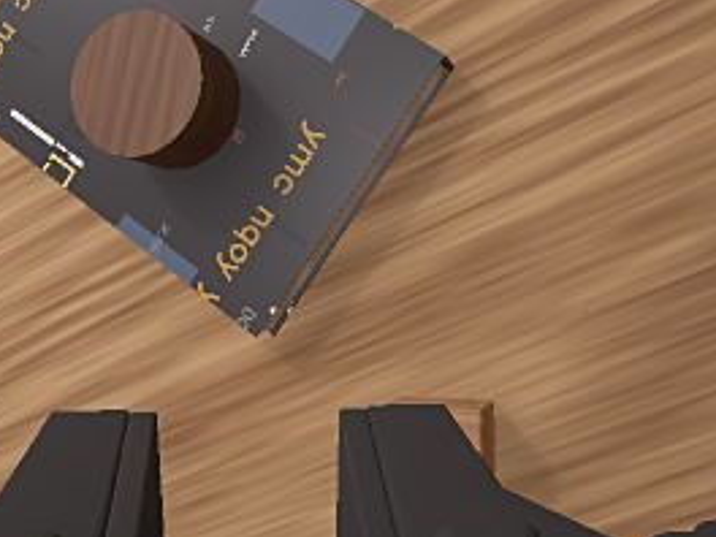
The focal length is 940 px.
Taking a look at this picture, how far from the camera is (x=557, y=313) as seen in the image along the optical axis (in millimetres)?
336

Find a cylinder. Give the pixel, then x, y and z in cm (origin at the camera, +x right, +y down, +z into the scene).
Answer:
[155, 90], at (-7.1, -6.2, 31.9)

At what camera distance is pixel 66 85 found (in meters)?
0.369

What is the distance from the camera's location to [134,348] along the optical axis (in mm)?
378

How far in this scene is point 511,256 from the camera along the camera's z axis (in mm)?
340

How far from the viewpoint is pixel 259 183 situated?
345mm

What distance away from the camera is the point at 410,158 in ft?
1.151

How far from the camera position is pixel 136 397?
37.7 centimetres

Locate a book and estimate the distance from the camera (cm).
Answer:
[283,55], 34.5 cm

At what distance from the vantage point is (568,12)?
338 millimetres
